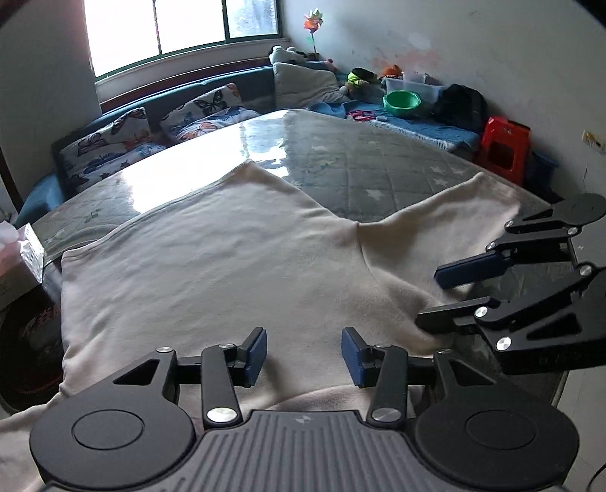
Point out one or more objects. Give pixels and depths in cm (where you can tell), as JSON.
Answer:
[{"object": "dark round hob", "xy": [27, 341]}, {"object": "green bowl", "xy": [402, 103], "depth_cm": 157.0}]

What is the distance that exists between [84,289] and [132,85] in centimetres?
241.9

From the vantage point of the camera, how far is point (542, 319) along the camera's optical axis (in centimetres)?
7.7

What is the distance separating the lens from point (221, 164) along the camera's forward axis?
15.04 inches

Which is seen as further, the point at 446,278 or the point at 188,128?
the point at 188,128

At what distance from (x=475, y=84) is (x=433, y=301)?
2.030m

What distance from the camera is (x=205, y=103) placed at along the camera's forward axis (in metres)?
1.531

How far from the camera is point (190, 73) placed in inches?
65.63

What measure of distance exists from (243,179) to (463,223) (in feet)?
0.815

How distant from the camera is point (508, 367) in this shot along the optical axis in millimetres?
82

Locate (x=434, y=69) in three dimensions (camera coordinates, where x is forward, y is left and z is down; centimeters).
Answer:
(150.9, -94.2, -144.0)

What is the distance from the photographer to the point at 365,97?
1854 mm

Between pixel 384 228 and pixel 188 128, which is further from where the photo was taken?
pixel 188 128

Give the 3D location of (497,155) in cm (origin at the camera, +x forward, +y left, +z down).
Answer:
(129.6, -115.8, -66.7)

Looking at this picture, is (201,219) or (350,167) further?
(350,167)

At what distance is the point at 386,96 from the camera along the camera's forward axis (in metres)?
1.551

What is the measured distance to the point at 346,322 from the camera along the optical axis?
17.1 cm

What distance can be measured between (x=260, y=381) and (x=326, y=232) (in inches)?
5.27
